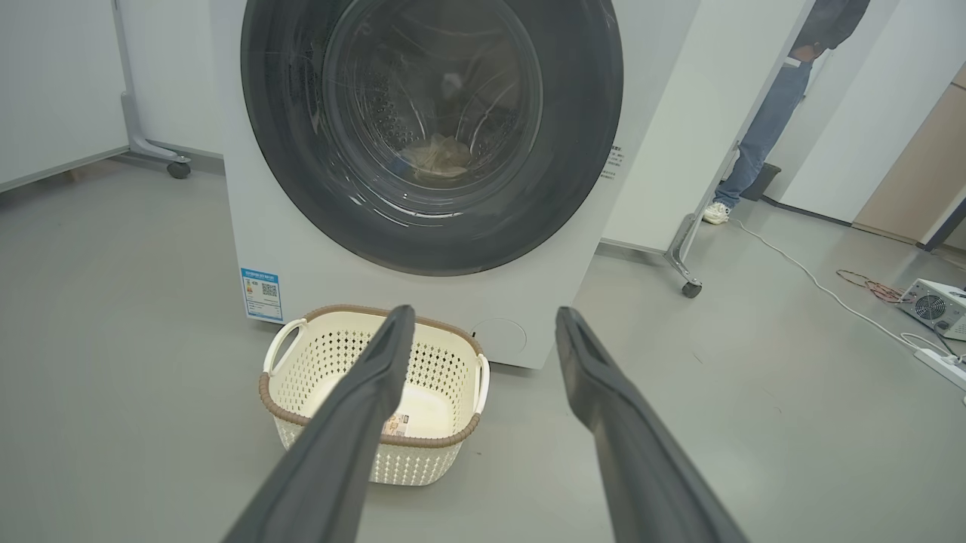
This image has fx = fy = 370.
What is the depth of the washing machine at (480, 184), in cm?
56.3
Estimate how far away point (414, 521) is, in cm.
49.2
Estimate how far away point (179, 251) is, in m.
0.870
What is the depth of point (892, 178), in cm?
313.3
